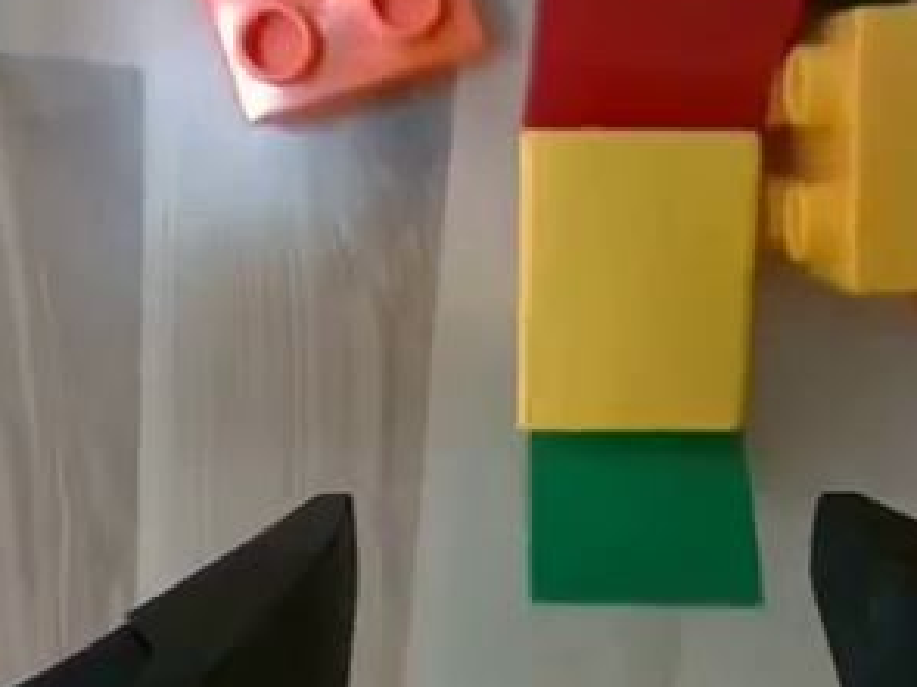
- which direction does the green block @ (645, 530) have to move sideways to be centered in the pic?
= left
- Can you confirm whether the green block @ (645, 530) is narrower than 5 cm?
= yep
